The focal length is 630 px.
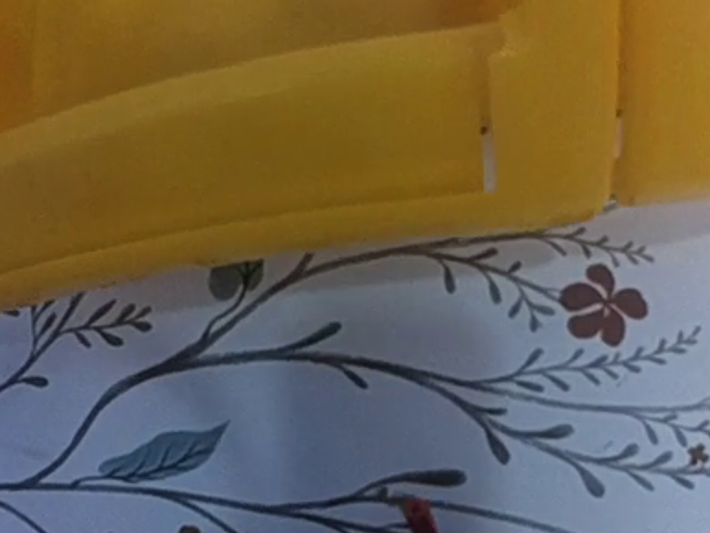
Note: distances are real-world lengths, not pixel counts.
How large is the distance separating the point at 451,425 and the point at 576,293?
0.104ft

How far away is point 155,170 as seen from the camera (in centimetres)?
7.4

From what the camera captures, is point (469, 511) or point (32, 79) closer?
point (469, 511)

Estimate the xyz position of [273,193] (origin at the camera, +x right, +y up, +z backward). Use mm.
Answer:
(-10, 9, -75)

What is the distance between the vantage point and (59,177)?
0.246 ft

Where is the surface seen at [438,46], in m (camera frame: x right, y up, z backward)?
(0.009, 0.024, -0.064)

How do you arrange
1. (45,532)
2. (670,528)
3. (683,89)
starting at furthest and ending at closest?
(45,532) > (670,528) > (683,89)

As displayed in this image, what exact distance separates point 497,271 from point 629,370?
0.029 m

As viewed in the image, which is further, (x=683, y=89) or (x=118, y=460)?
(x=118, y=460)

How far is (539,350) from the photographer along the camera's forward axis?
0.342ft

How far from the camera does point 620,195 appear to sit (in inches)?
3.02

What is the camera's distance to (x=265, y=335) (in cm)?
11.3

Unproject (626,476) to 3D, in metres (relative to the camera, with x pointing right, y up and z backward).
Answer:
(0.047, -0.037, -0.098)

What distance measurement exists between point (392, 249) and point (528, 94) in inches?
1.99

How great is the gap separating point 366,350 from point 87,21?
3.78 inches

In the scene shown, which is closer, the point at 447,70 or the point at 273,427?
the point at 447,70

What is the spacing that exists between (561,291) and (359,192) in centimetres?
4.8

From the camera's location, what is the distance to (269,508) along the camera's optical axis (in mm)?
109

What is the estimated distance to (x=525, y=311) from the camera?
4.15 inches

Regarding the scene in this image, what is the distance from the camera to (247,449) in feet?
0.364

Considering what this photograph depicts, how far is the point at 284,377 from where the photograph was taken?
0.111 meters

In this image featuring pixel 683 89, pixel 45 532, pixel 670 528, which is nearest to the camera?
pixel 683 89
